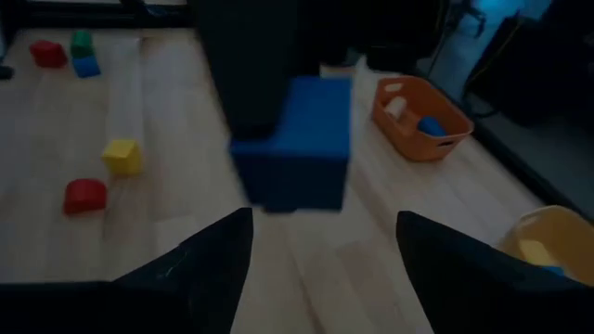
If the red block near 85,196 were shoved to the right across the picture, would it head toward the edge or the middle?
the middle
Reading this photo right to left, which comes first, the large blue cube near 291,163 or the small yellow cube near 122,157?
the large blue cube
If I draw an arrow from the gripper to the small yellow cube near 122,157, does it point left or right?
left
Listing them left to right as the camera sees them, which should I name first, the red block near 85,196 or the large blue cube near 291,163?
the red block
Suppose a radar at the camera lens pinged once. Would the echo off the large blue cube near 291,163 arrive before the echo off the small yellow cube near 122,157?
yes
